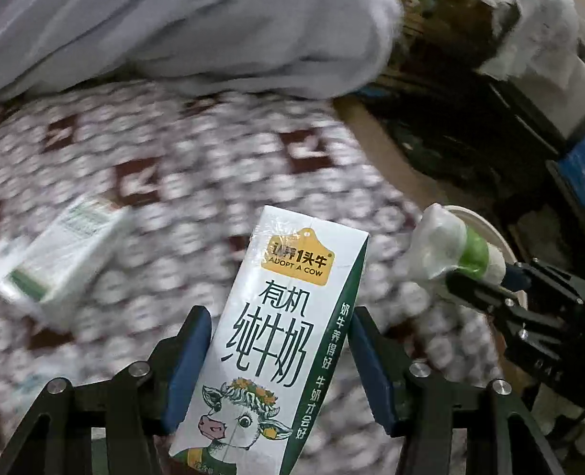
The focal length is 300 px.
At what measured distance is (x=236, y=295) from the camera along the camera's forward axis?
114 millimetres

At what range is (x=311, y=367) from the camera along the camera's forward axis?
10.2 centimetres

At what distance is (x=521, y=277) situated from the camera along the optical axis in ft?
0.538

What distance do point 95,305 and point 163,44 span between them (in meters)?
0.269

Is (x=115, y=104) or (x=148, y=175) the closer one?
(x=148, y=175)

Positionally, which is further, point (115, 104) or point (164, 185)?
point (115, 104)

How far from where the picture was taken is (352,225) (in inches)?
10.55

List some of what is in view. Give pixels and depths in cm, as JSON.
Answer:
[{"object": "patterned bed cover", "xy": [187, 179], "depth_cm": 25.2}, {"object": "grey duvet", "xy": [168, 12], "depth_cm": 20.7}]

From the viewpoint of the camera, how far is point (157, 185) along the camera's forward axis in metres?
0.247

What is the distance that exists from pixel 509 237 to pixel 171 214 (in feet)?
3.862

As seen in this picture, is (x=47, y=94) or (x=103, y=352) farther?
(x=47, y=94)

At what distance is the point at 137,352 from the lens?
17.6cm

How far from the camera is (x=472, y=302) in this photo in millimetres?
154

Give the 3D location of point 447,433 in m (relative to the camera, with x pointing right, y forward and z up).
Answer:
(0.038, 0.052, -0.046)

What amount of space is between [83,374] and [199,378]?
0.440 ft

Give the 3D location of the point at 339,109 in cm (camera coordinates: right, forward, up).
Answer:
(6.3, 36.3, 16.9)

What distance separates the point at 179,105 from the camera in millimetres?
305

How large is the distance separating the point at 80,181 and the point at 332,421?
306 mm
